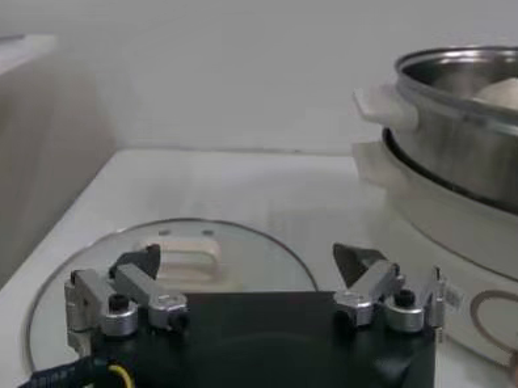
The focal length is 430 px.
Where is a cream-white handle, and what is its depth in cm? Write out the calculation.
Position in the image: (386, 109)
Edge pixels: (358, 107), (416, 107)
Span in pixels = 416 − 358 = 58 px
Real span ≈ 4.7 cm
Distance from the camera = focal length × real span ÷ span in pixels = 430 × 4.7 ÷ 58 = 34.8 cm
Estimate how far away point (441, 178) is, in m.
0.339
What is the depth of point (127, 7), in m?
0.692
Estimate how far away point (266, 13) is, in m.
0.676
